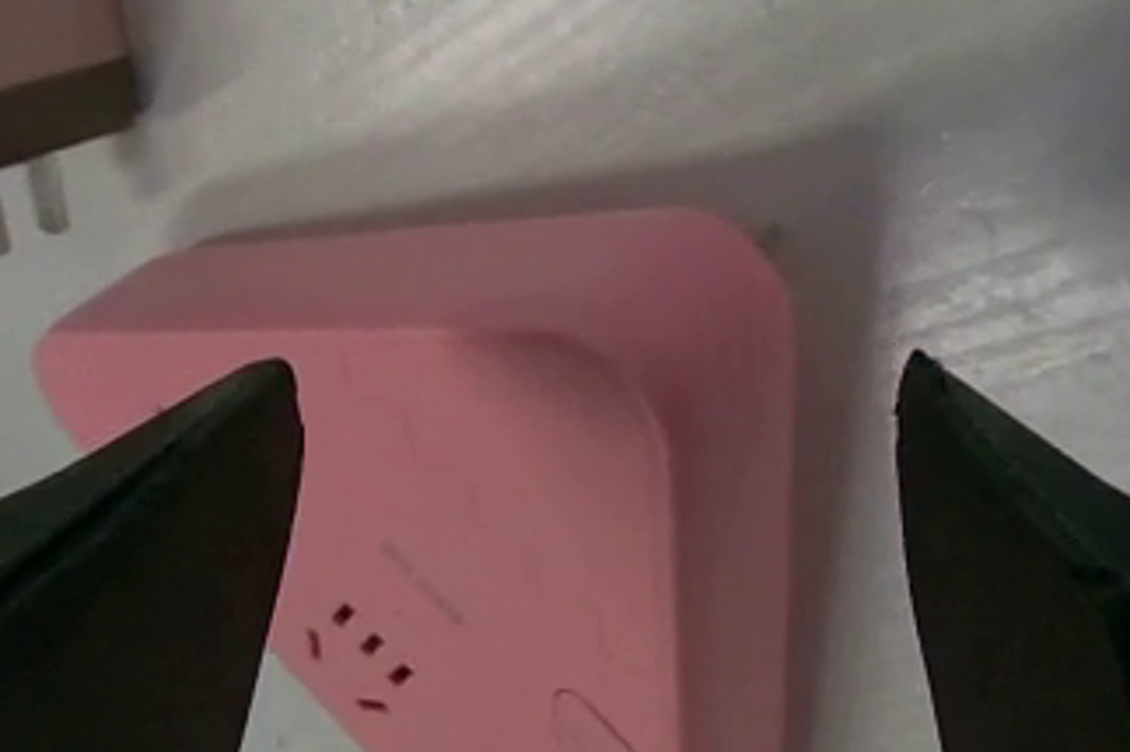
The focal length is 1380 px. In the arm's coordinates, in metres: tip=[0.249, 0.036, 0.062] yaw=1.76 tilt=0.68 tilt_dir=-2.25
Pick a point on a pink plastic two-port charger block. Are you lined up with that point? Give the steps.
Pink plastic two-port charger block: at (537, 568)
Where the gripper would land, going straight down: (652, 346)
Error right in the image ≈ -0.014 m
Error up in the image ≈ -0.033 m
Image right, in the arm's axes = (cos(yaw), sin(yaw)) = (cos(1.76), sin(1.76)) = (-0.188, 0.982)
Image up, in the arm's axes = (-sin(yaw), cos(yaw)) = (-0.982, -0.188)
Move = error right * image right + error up * image up = -0.014 * (-0.188, 0.982) + (-0.033) * (-0.982, -0.188) = (0.035, -0.008) m
Goal = tip + move = (0.249, 0.036) + (0.035, -0.008) = (0.284, 0.028) m
Length of the move = sqrt(0.035^2 + (-0.008)^2) = 0.036 m
Lined up (within 0.02 m)? 0.036 >= 0.02, so no
